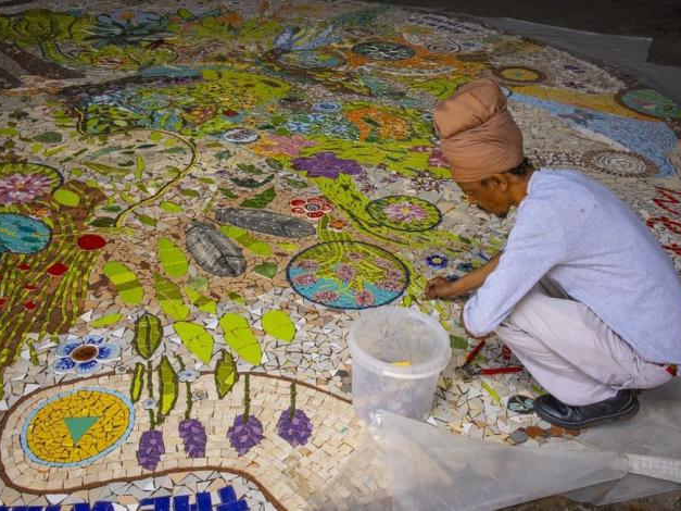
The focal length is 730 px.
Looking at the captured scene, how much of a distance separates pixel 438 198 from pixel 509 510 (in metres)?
1.70

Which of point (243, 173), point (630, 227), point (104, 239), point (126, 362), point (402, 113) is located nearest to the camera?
point (630, 227)

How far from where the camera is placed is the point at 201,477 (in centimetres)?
197

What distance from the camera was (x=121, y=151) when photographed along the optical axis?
11.7ft

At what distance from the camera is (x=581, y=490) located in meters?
2.03

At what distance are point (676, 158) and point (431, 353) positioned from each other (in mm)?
2506

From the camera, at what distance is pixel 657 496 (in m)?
2.04

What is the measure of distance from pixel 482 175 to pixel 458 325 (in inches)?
30.9

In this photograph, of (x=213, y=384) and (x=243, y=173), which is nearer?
(x=213, y=384)

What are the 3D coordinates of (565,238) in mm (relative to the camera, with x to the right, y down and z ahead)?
(575, -43, 1873)

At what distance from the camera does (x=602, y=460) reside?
2.07 m

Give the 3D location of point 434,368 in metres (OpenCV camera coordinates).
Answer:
(0.26, 0.31, 2.03)

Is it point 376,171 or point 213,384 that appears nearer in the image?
point 213,384

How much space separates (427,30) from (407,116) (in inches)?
76.1

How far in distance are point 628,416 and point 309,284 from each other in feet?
3.91

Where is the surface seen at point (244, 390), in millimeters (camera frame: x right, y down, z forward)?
(-295, 417, 2263)

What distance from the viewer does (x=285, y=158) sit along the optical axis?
3634 mm

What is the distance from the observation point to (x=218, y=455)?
204cm

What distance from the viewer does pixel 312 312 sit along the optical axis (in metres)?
2.63

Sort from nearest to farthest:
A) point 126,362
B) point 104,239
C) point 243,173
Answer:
point 126,362 → point 104,239 → point 243,173

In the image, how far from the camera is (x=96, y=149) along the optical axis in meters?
3.57

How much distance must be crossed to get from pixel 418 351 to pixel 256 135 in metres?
1.99

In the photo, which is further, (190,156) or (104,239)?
(190,156)
